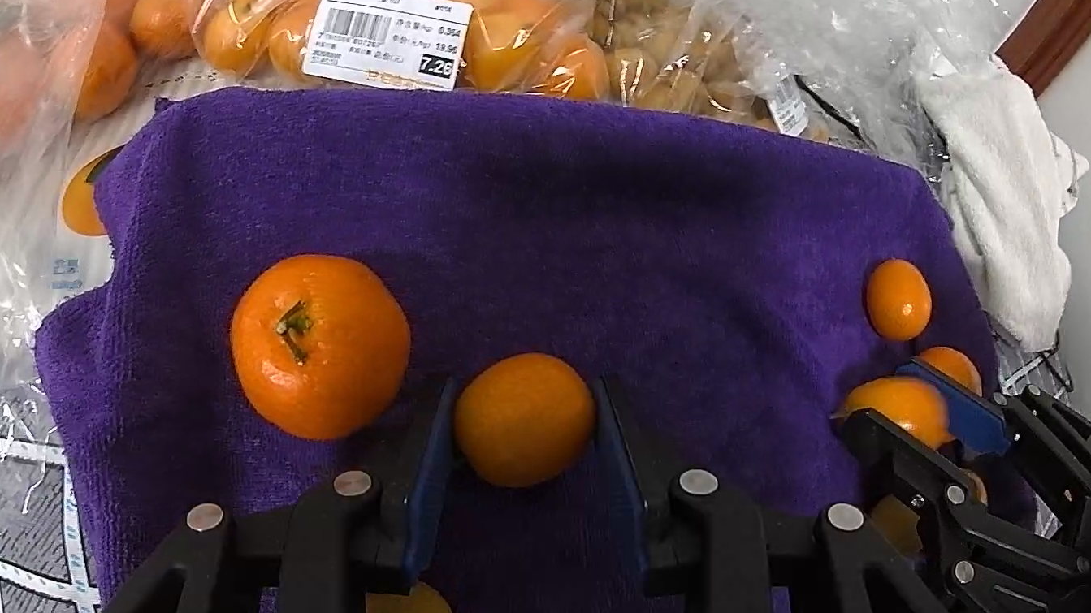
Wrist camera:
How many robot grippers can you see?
Two

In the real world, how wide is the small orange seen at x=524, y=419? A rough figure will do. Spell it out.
three centimetres

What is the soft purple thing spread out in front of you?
A towel

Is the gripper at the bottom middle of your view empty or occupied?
Occupied

